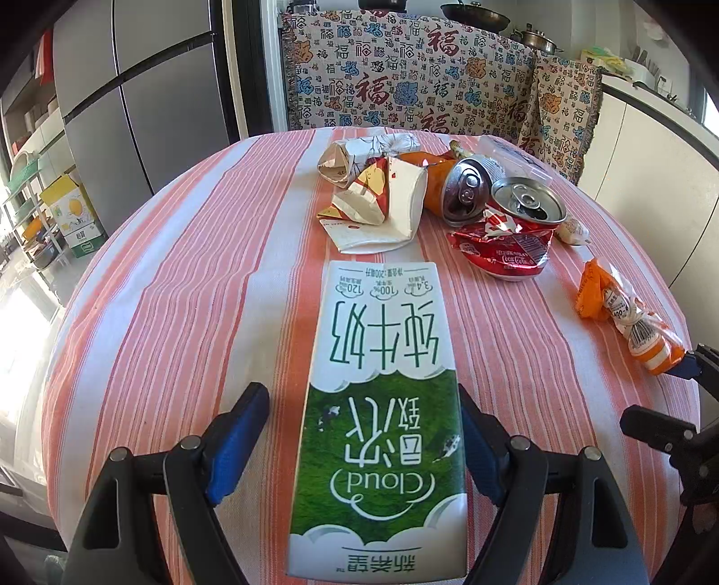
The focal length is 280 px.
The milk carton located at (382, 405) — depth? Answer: approximately 3 in
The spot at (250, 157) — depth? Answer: approximately 12 in
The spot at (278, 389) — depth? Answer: approximately 5 in
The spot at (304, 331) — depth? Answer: approximately 6 in
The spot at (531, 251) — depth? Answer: approximately 6 in
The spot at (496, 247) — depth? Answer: approximately 6 in
